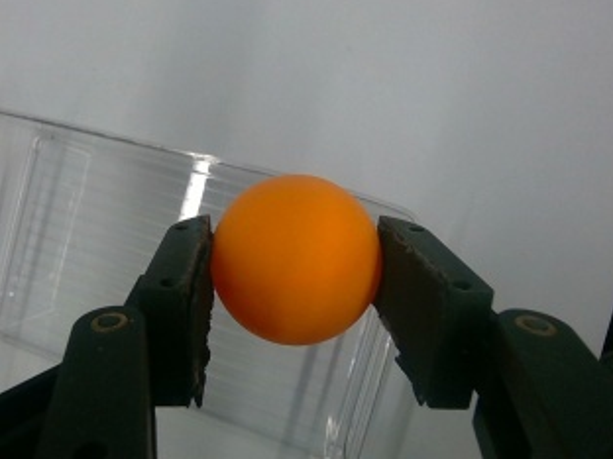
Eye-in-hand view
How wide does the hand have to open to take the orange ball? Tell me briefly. Maybe 3.4 cm.
